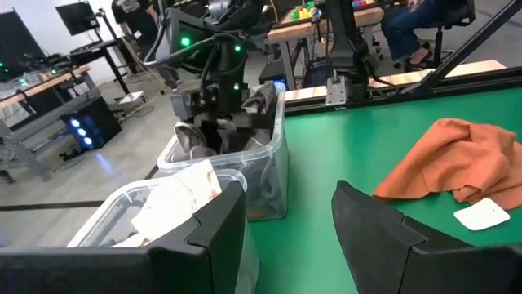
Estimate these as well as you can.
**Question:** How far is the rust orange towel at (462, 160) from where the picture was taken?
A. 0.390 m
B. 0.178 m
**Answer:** A.

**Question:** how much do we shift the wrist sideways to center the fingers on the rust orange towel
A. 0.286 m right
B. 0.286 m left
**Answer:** A.

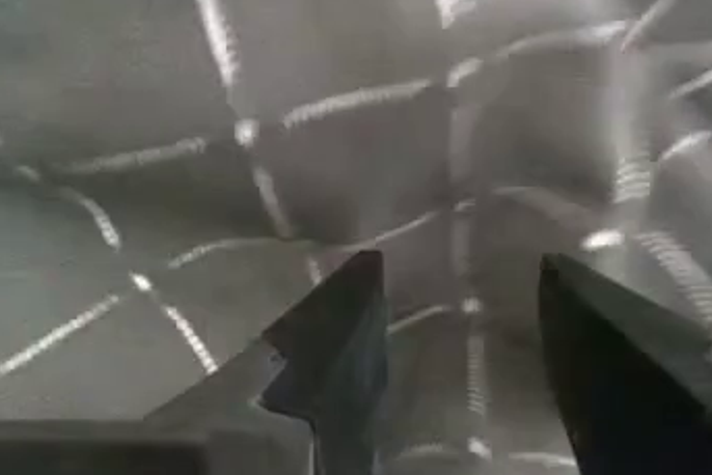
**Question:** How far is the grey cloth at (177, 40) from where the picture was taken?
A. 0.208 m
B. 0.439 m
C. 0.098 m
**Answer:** C.

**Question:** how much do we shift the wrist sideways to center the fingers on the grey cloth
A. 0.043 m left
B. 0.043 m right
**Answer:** A.

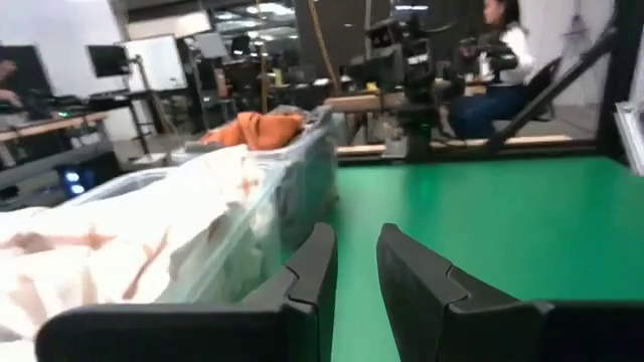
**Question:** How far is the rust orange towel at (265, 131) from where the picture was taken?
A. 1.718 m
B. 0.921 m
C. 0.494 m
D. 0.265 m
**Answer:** C.

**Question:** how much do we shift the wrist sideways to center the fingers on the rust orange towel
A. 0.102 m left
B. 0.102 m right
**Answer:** A.

